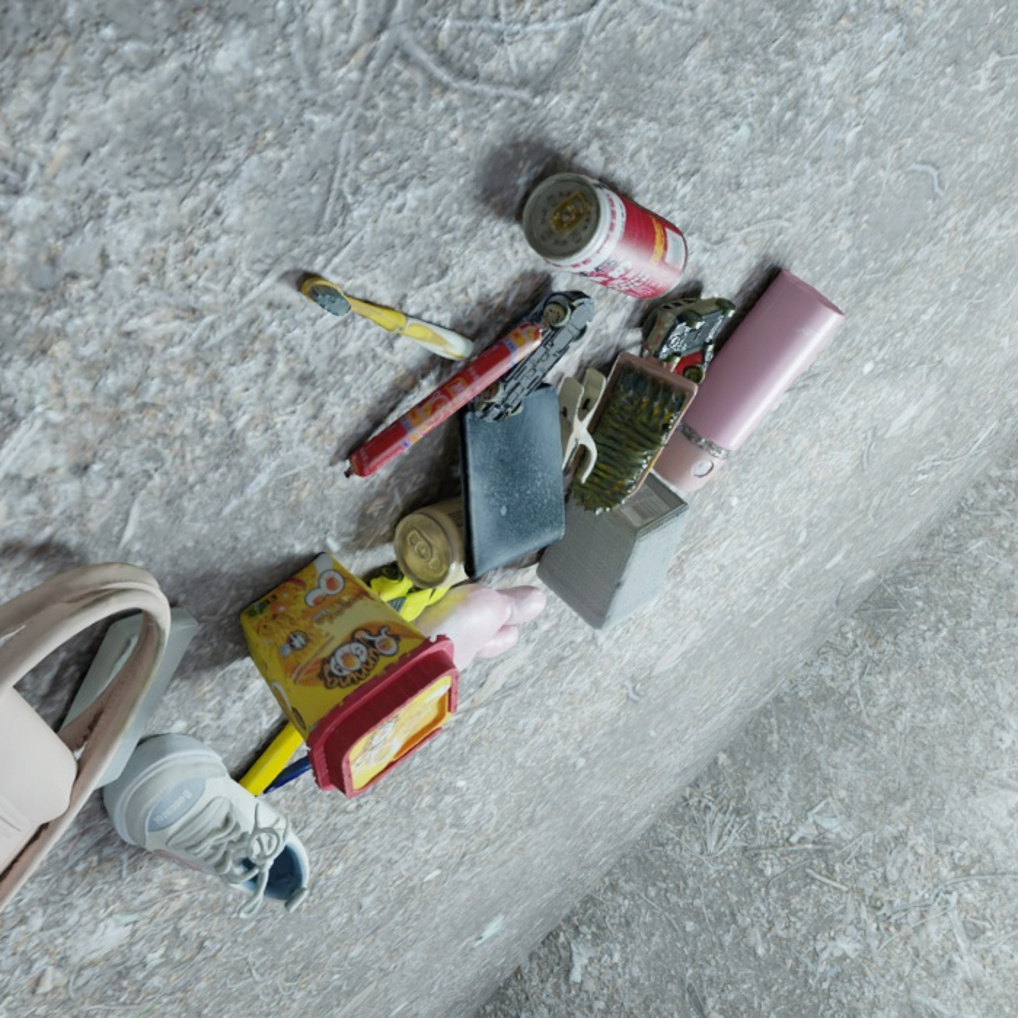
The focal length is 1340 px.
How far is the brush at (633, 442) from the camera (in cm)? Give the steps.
Edge pixels: (662, 365), (582, 506)
Physical span across the line of sight ≈ 12.7 cm
Apparent span = √((662 − 582)² + (506 − 365)²) = 162 px
Distance from the camera = focal length × physical span ÷ apparent span = 1340 × 12.7 ÷ 162 = 105.0 cm
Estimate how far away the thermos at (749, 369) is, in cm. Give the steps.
Edge pixels: (816, 290), (664, 480)
Physical span across the line of sight ≈ 20.5 cm
Apparent span = √((816 − 664)² + (480 − 290)²) = 243 px
Distance from the camera = focal length × physical span ÷ apparent span = 1340 × 20.5 ÷ 243 = 113.0 cm
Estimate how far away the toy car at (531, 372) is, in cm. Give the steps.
Edge pixels: (582, 292), (477, 415)
Physical span across the line of sight ≈ 10.4 cm
Apparent span = √((582 − 477)² + (415 − 292)²) = 162 px
Distance from the camera = focal length × physical span ÷ apparent span = 1340 × 10.4 ÷ 162 = 86.0 cm
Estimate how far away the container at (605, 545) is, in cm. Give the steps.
Edge pixels: (668, 484), (564, 603)
Physical span across the line of sight ≈ 13.7 cm
Apparent span = √((668 − 564)² + (603 − 484)²) = 158 px
Distance from the camera = focal length × physical span ÷ apparent span = 1340 × 13.7 ÷ 158 = 116.2 cm
